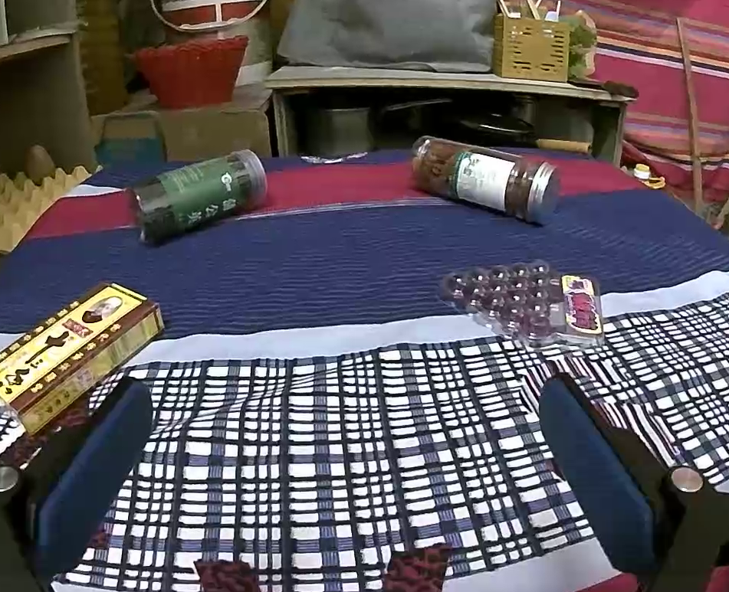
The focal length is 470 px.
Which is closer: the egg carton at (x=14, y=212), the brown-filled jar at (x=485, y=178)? The nearer one is the brown-filled jar.
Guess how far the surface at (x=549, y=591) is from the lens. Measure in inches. 5.9 in from the camera.
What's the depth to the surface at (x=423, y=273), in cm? It's 35.5 cm away.
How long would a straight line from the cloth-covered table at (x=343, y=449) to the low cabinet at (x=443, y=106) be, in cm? It's about 94.2 cm.
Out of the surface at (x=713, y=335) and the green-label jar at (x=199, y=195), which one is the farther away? The green-label jar at (x=199, y=195), by depth.
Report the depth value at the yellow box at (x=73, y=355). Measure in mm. Somewhere near 240 mm.
